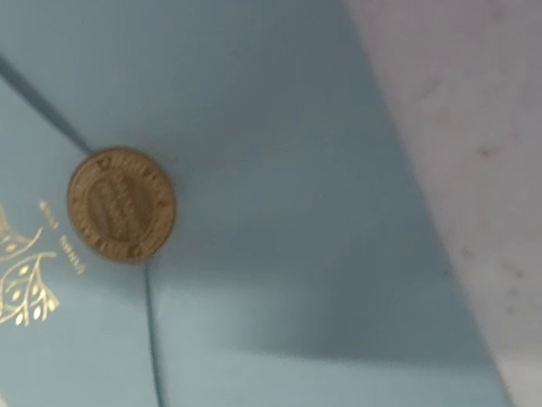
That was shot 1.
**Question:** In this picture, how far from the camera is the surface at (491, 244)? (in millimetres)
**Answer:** Somewhere near 125 mm.

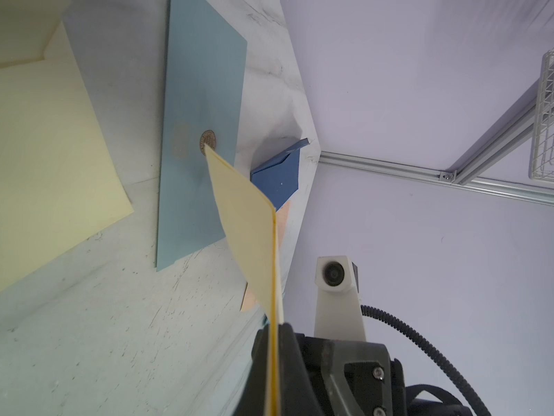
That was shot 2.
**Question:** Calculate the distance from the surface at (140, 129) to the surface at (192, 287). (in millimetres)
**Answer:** 173 mm or so.

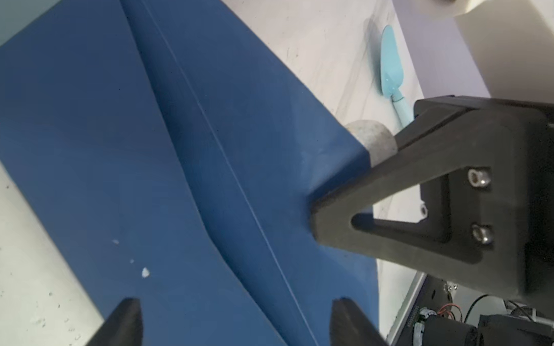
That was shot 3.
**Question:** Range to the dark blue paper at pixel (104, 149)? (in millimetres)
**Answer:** Roughly 145 mm.

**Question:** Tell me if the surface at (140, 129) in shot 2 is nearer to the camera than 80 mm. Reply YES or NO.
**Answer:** NO

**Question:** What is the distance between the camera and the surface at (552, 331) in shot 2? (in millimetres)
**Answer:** Maybe 541 mm.

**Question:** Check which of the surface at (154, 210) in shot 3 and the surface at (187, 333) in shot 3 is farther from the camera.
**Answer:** The farther one is the surface at (187, 333) in shot 3.

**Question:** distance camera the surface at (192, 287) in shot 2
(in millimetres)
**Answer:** About 273 mm from the camera.

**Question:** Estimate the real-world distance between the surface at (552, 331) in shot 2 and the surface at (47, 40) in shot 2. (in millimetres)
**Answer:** Around 936 mm, point to point.

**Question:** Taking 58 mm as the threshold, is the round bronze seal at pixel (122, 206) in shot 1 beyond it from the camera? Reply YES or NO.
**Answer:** YES

